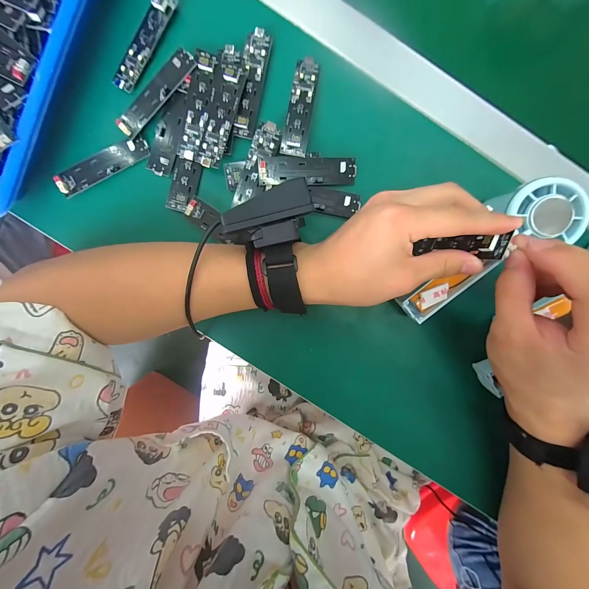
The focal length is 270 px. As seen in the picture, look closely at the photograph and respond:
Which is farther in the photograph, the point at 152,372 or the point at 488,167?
the point at 152,372

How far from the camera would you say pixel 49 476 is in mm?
135

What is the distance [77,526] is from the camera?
14.0 centimetres

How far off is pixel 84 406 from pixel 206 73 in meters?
0.29

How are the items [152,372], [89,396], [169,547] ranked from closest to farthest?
[169,547] < [89,396] < [152,372]

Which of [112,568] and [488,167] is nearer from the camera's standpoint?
[112,568]

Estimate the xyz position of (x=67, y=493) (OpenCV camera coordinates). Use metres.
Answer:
(-0.114, 0.100, 0.136)

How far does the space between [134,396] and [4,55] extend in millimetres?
1002

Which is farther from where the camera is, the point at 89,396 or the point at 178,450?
the point at 178,450

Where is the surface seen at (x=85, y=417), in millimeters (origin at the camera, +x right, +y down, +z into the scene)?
(-135, 80, 174)

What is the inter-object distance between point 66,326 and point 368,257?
0.22 metres

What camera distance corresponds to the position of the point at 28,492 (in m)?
0.12

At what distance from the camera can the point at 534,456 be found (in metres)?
0.21

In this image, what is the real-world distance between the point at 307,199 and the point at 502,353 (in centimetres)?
18.0

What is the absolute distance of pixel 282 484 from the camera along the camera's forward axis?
0.29m

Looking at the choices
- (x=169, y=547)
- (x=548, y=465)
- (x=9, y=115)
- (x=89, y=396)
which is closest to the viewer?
(x=169, y=547)

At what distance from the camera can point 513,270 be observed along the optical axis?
183 millimetres

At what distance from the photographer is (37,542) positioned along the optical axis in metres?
0.12

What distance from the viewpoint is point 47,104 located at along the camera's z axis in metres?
0.24

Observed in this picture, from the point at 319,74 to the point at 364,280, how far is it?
206 mm

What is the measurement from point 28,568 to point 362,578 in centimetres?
22.8

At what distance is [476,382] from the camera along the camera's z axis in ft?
0.90

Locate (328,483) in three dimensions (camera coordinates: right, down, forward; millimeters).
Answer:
(44, 243, 346)
